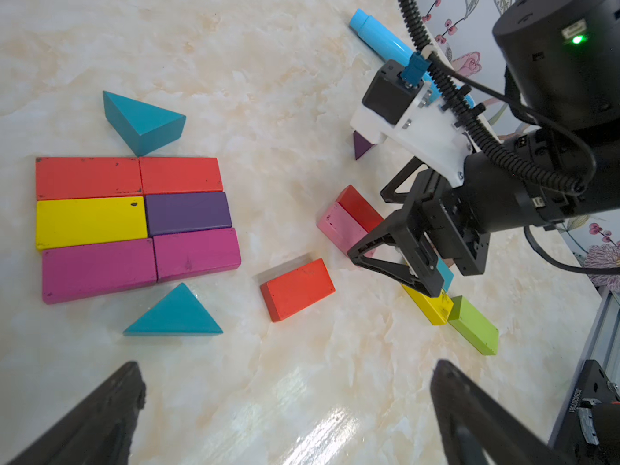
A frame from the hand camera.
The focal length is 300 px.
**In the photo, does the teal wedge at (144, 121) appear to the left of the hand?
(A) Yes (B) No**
(A)

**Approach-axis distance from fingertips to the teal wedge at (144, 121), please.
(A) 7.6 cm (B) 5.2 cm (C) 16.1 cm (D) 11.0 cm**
(C)

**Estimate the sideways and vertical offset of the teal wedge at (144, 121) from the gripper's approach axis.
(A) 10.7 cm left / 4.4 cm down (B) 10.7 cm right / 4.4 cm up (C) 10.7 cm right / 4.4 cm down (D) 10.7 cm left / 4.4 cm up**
(D)

